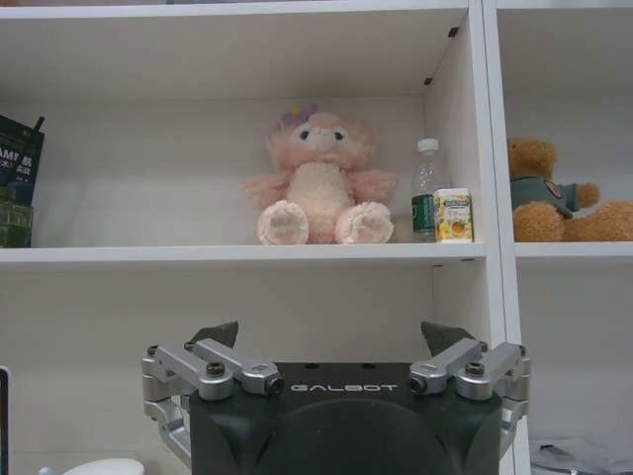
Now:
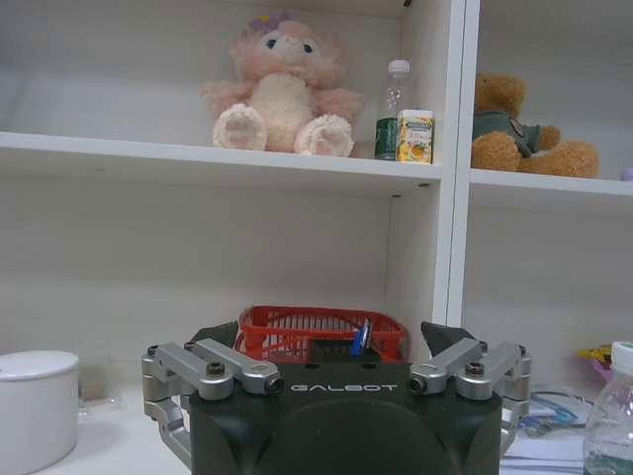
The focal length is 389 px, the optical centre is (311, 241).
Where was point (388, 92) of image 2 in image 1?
[420, 169]
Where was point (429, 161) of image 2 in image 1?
[471, 237]
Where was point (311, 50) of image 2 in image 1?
[341, 137]
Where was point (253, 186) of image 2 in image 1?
[295, 267]
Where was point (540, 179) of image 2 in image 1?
[589, 247]
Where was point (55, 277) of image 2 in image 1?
[111, 369]
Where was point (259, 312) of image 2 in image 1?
hidden
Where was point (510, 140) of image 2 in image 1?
[551, 208]
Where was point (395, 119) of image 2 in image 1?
[430, 195]
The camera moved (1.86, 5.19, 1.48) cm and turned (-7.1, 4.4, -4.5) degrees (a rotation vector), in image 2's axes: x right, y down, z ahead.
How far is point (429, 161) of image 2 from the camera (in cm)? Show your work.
Match in image 1: (471, 237)
Lens distortion: small
Corrected for the turn = (471, 237) rotated by (7.1, -4.4, 4.5) degrees = (440, 201)
Shift in y = 201 - 161 = 40 px
Pixels from centre = 201 - 241 = -40 px
Depth = (focal length * move down - pixels from centre * move ahead) / shift = (389 * 5.19 - (-40) * 1.48) / 40 = (2018.91 - (-59.2)) / 40 = 2078.11 / 40 = 52.0 cm
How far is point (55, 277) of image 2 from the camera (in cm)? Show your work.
Match in image 1: (111, 369)
Lens distortion: small
Corrected for the turn = (111, 369) rotated by (7.1, -4.4, 4.5) degrees = (71, 305)
Shift in y = 305 - 277 = 28 px
Pixels from centre = 305 - 241 = 64 px
Depth = (focal length * move down - pixels from centre * move ahead) / shift = (389 * 5.19 - 64 * 1.48) / 28 = (2018.91 - 94.72) / 28 = 1924.19 / 28 = 68.7 cm
